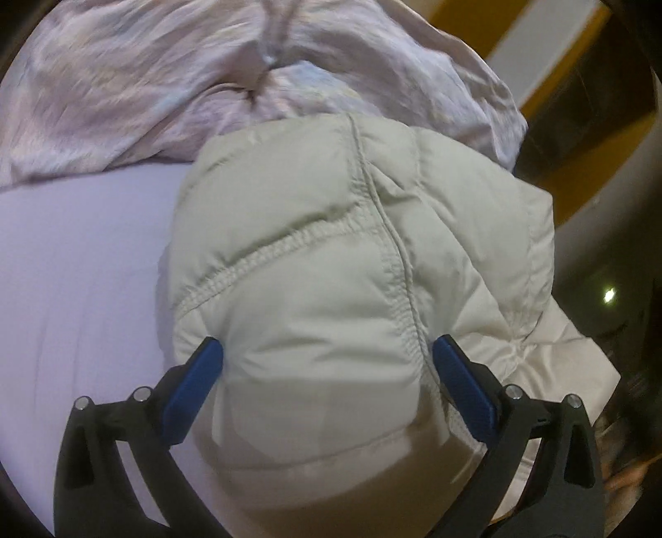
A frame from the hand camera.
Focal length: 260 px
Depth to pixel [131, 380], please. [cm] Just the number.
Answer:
12.5
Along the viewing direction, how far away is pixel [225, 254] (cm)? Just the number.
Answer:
10.5
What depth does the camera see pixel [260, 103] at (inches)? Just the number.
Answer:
11.5
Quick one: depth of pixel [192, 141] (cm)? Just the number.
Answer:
27.0
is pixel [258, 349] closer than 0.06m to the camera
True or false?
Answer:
False.
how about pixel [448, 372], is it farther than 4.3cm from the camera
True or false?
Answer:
True.
